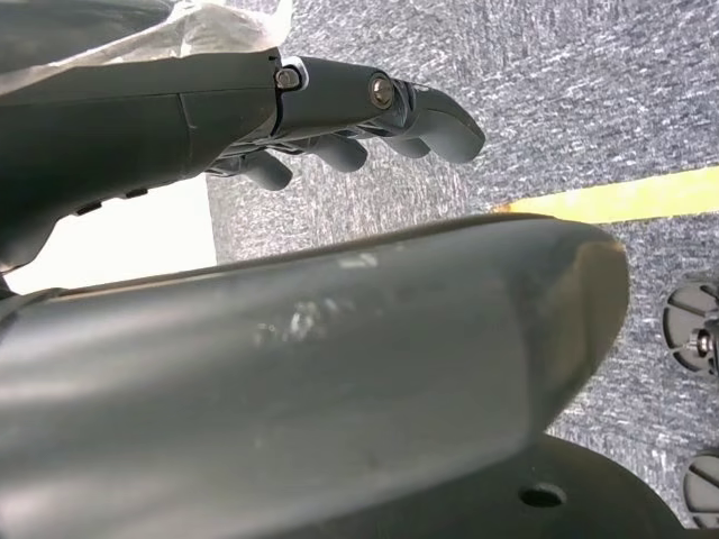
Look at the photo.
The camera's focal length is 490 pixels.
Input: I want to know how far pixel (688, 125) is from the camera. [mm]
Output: Estimated at 543 millimetres.
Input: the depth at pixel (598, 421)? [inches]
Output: 26.2 inches.
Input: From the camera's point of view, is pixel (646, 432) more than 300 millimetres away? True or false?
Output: True.
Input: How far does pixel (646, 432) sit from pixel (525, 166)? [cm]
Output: Best guess: 37.9 centimetres.
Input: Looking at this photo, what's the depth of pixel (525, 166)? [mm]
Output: Around 705 millimetres.
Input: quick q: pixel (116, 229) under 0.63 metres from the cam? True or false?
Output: False.
